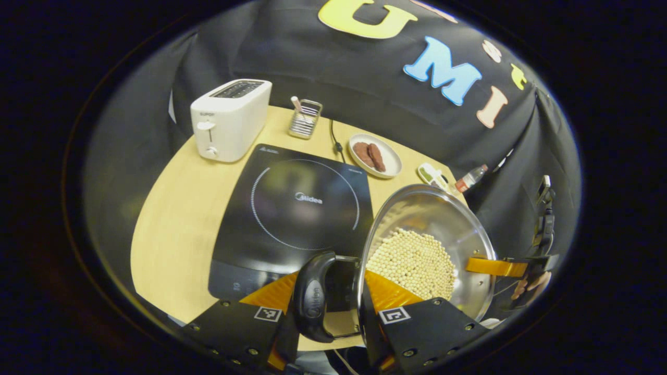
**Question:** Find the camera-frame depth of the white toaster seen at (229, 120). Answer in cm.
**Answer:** About 25.3 cm

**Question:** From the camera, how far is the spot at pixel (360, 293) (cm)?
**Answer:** About 9.0 cm

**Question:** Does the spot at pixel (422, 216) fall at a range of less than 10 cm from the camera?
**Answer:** No

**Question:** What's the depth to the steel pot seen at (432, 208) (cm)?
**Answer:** About 22.6 cm

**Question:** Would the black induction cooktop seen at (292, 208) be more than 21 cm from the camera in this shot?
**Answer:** Yes

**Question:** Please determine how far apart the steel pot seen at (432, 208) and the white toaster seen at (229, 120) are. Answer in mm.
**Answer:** About 408 mm

